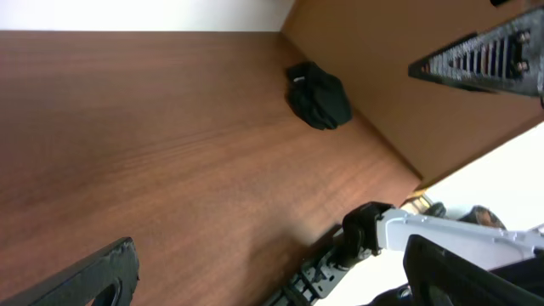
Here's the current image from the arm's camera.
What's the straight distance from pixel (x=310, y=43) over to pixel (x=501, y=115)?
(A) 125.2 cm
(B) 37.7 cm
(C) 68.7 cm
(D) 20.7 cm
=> C
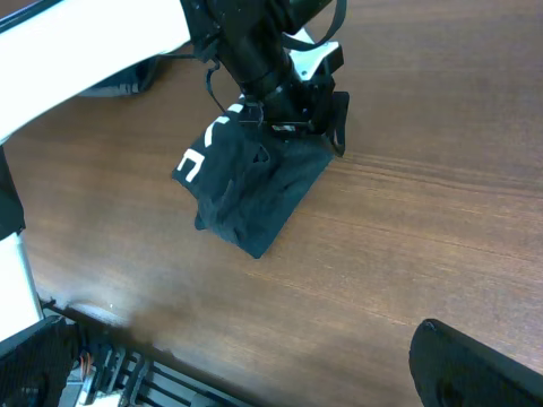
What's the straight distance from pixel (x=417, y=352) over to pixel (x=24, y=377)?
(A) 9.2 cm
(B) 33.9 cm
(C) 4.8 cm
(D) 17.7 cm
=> A
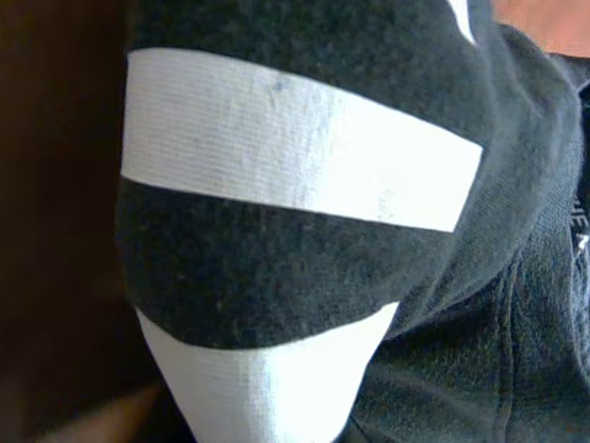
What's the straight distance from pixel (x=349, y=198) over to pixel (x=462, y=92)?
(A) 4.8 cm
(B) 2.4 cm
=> B
